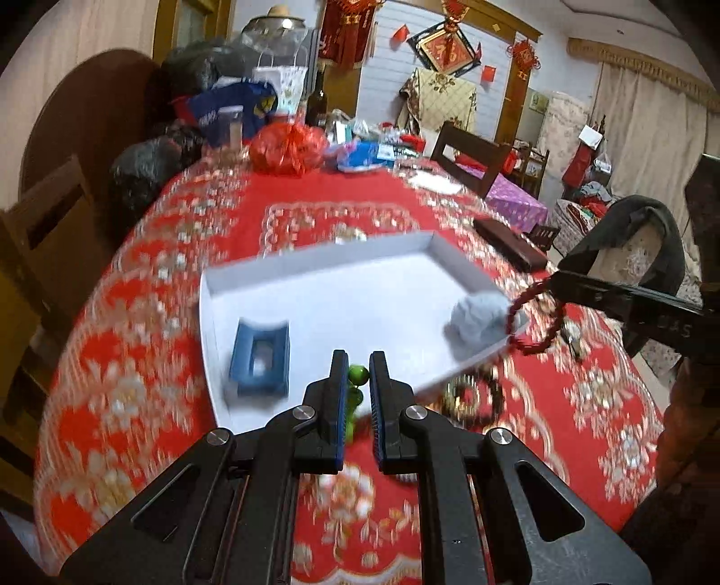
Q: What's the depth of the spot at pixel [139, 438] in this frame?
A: 16.3 cm.
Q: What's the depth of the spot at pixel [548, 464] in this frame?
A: 18.4 cm.
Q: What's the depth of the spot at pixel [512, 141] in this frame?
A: 269.5 cm.
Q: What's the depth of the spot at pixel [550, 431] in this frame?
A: 21.1 cm.
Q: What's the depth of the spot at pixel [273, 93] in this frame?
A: 67.9 cm.
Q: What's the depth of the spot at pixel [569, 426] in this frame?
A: 21.3 cm.
